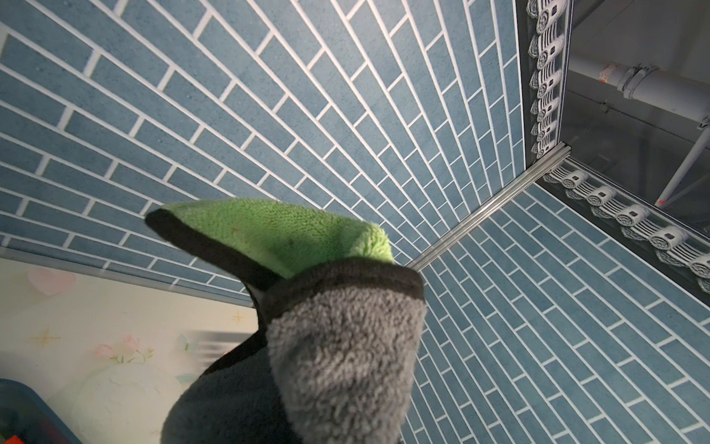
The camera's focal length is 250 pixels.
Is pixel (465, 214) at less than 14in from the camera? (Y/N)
N.
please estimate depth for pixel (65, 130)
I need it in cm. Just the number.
30.3
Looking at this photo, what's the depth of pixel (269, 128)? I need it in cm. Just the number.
40.1
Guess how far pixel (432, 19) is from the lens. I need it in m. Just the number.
0.377
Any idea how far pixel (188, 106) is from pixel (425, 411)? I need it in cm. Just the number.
91.1
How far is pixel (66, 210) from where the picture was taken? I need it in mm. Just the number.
366
